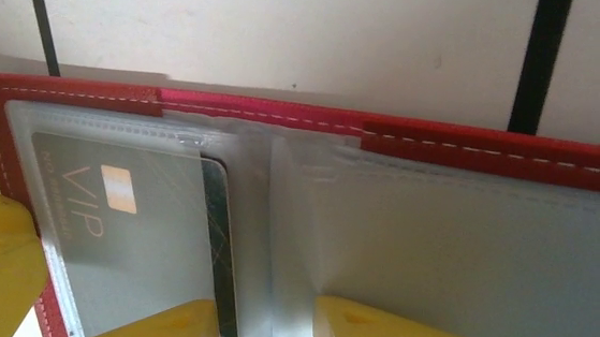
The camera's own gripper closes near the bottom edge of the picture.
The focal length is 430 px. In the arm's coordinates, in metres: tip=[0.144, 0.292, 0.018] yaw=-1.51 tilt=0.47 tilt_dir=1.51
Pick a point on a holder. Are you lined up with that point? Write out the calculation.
Holder: at (471, 144)
Going straight down, the gripper lands at: (266, 319)
Offset right in the image ≈ 0.034 m
Offset up in the image ≈ 0.045 m
Image right, in the arm's axes = (cos(yaw), sin(yaw)) = (cos(-1.51), sin(-1.51)) = (0.061, -0.998)
Image up, in the arm's axes = (-sin(yaw), cos(yaw)) = (0.998, 0.061)
Move = offset right · image right + offset up · image up = 0.034 · (0.061, -0.998) + 0.045 · (0.998, 0.061) = (0.047, -0.031) m
Target = tip + move = (0.144, 0.292) + (0.047, -0.031) = (0.191, 0.261) m
Length of the move = √(0.047² + (-0.031)²) = 0.056 m
Lined up (within 0.02 m)? 0.056 ≥ 0.02, so no
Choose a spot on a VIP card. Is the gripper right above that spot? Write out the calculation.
VIP card: at (117, 224)
Going straight down, the gripper lands at: (266, 319)
Offset right in the image ≈ -0.038 m
Offset up in the image ≈ 0.016 m
Image right, in the arm's axes = (cos(yaw), sin(yaw)) = (cos(-1.51), sin(-1.51)) = (0.061, -0.998)
Image up, in the arm's axes = (-sin(yaw), cos(yaw)) = (0.998, 0.061)
Move = offset right · image right + offset up · image up = -0.038 · (0.061, -0.998) + 0.016 · (0.998, 0.061) = (0.014, 0.039) m
Target = tip + move = (0.144, 0.292) + (0.014, 0.039) = (0.158, 0.331) m
Length of the move = √(0.014² + 0.039²) = 0.041 m
Lined up (within 0.02 m)? 0.041 ≥ 0.02, so no
